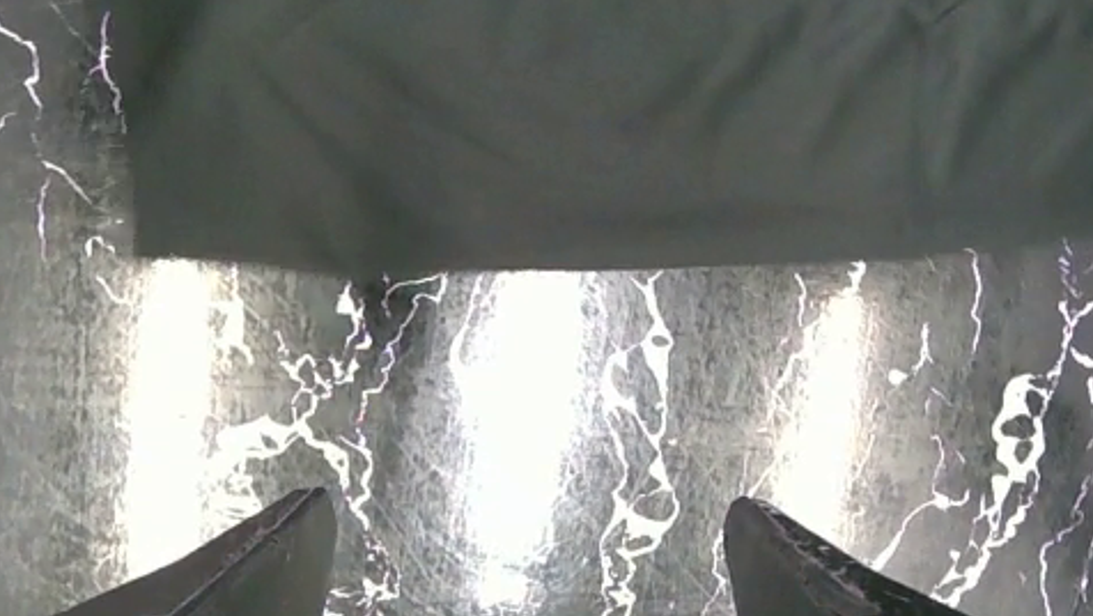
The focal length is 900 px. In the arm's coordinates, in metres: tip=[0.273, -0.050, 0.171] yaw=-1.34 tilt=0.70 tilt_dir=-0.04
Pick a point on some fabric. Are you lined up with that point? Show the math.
Fabric: pixel (412, 56)
Spot straight below the gripper: (430, 363)
Gap right in the picture ~ -0.006 m
Gap up in the picture ~ 0.099 m
Picture right, in the arm's axes = (cos(yaw), sin(yaw)) = (cos(-1.34), sin(-1.34)) = (0.229, -0.973)
Picture up, in the arm's axes = (-sin(yaw), cos(yaw)) = (0.973, 0.229)
Move = gap right * picture right + gap up * picture up = -0.006 * (0.229, -0.973) + 0.099 * (0.973, 0.229) = (0.095, 0.029) m
Goal = tip + move = (0.273, -0.050) + (0.095, 0.029) = (0.368, -0.021) m
Distance to move = sqrt(0.095**2 + 0.029**2) = 0.099 m
Lined up (within 0.02 m)? 0.099 >= 0.02, so no
